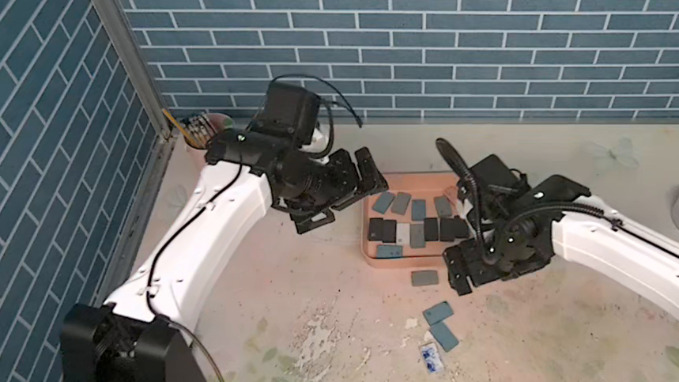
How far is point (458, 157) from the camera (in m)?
0.712
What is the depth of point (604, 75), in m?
1.185
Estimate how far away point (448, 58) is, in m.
1.151
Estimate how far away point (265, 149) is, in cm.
59.4
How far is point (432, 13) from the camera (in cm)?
107.1
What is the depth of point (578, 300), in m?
0.977
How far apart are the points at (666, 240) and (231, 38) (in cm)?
87.5
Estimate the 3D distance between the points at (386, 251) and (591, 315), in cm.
36.4
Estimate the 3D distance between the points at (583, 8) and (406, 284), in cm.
59.1
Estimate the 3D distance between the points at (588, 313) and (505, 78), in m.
0.491
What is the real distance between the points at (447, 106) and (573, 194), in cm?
63.2
